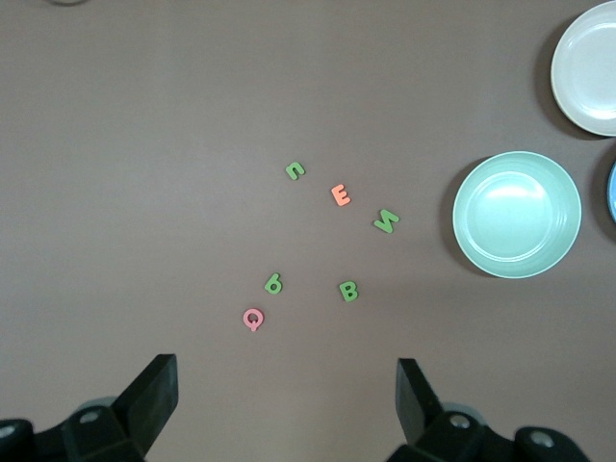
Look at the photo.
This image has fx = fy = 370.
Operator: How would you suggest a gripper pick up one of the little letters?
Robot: Pinch it gently by its sides.
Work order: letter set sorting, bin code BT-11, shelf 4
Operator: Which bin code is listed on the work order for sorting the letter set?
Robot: BT-11
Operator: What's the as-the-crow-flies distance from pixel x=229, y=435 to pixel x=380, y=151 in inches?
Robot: 21.7 in
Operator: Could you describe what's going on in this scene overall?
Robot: Several small coloured letters and characters are scattered on a plain greyish-brown surface. Round plates sit along the right side, some cut off by the edge of the view. Two dark gripper fingers reach in from the bottom.
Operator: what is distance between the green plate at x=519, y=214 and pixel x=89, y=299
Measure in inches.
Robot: 29.0 in
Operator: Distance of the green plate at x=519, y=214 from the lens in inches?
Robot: 23.6 in
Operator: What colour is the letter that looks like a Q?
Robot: Pink.
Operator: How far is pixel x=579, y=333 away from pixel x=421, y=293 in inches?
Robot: 10.7 in
